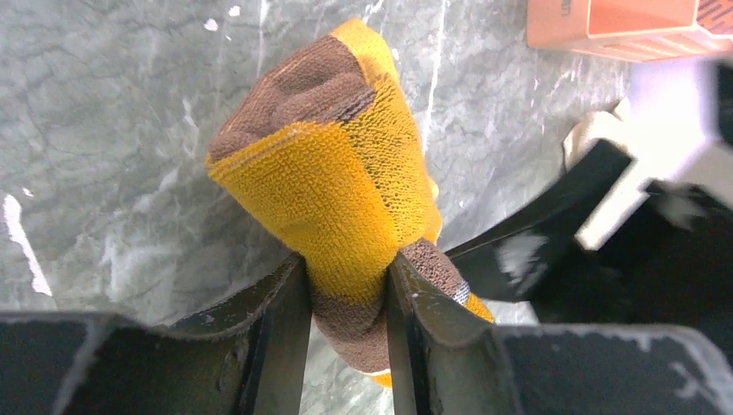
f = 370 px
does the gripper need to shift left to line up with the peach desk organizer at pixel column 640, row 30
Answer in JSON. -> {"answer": false}
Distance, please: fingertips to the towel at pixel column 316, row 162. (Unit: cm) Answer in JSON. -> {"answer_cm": 5.5}
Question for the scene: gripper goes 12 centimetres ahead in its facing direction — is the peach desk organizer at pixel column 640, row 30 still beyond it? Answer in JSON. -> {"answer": true}
